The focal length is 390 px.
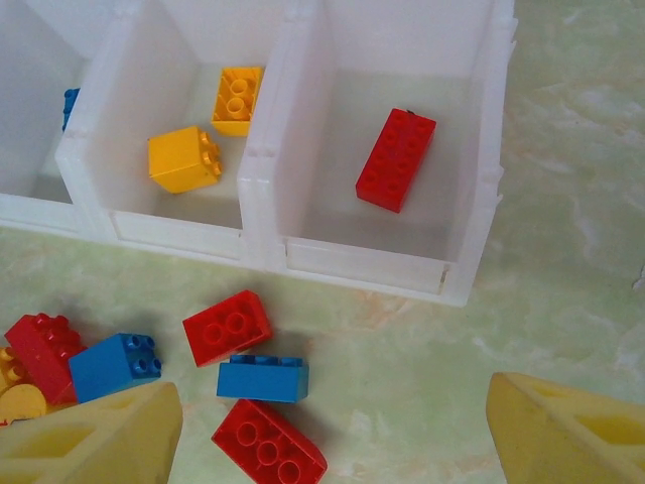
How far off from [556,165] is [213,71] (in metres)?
0.274

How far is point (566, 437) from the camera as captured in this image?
6.3 cm

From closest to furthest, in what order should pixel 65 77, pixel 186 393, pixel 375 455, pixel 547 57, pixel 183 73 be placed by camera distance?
1. pixel 375 455
2. pixel 186 393
3. pixel 547 57
4. pixel 183 73
5. pixel 65 77

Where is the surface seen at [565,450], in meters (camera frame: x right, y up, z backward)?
(0.040, -0.034, -0.064)

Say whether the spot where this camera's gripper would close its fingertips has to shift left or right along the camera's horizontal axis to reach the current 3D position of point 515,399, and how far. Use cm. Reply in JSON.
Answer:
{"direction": "right", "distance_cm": 3.7}

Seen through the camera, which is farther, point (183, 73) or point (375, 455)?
point (183, 73)

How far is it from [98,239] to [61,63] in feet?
0.608

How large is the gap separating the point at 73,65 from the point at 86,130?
165 mm

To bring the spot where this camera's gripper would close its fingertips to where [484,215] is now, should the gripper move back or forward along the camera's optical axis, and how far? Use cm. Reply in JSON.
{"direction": "forward", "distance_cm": 9.3}

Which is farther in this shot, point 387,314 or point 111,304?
point 111,304

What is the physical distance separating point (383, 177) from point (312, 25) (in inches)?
3.96

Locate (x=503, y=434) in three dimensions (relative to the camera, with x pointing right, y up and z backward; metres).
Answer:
(0.039, -0.042, -0.086)

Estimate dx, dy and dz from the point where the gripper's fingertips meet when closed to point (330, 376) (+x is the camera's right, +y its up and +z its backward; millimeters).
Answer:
(1, -49, -157)

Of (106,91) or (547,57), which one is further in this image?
(547,57)

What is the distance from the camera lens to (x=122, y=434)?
7.0 cm

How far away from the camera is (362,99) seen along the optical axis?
0.973 feet

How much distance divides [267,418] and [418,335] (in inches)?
4.11

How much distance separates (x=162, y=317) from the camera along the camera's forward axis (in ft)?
0.920

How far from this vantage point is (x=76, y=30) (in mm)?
321

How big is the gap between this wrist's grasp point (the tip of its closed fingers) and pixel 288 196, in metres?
0.156

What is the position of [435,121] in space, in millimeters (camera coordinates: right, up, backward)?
(80, 87, -282)

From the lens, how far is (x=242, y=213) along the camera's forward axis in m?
0.223

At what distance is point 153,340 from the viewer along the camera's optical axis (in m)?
0.273

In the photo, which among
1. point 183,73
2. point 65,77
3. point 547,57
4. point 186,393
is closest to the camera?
point 186,393

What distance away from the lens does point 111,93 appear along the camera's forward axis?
24.5 cm

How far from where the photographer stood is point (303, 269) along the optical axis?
0.235 meters

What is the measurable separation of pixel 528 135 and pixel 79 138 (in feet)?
0.962
